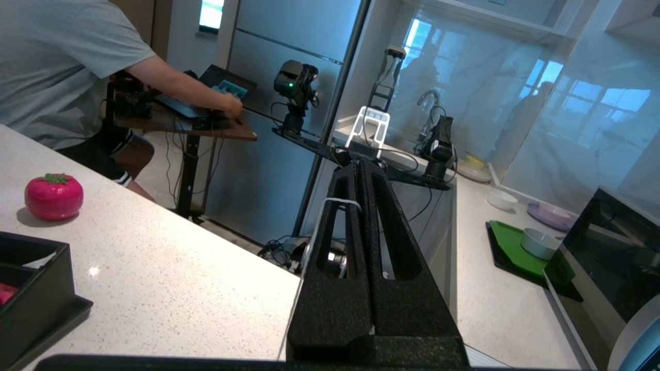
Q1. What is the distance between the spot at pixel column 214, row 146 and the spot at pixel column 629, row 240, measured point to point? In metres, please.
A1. 1.75

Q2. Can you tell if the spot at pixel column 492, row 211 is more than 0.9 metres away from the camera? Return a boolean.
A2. true

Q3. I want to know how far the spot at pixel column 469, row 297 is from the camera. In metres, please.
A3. 0.70

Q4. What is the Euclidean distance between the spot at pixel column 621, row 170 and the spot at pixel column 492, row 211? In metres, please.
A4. 0.58

